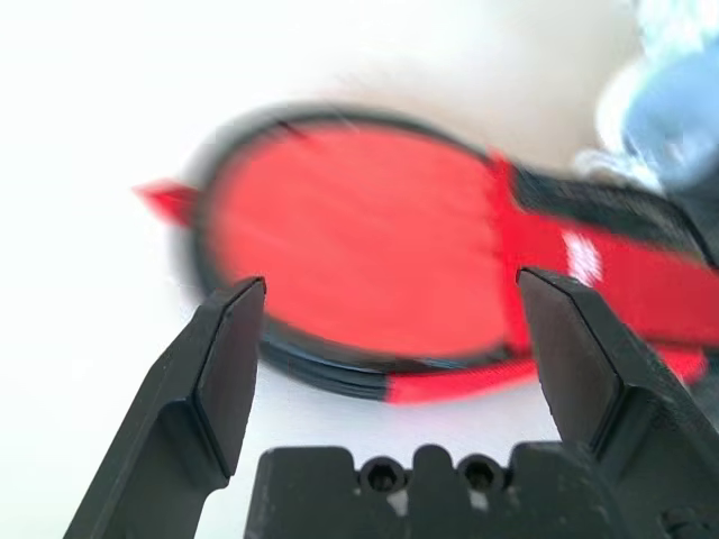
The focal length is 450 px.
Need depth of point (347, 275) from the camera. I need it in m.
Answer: 0.217
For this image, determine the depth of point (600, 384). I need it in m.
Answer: 0.079
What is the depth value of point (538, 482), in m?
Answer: 0.056
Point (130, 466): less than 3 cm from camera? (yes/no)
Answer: No.
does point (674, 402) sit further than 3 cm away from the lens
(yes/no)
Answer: Yes.
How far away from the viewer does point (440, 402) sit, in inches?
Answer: 8.1
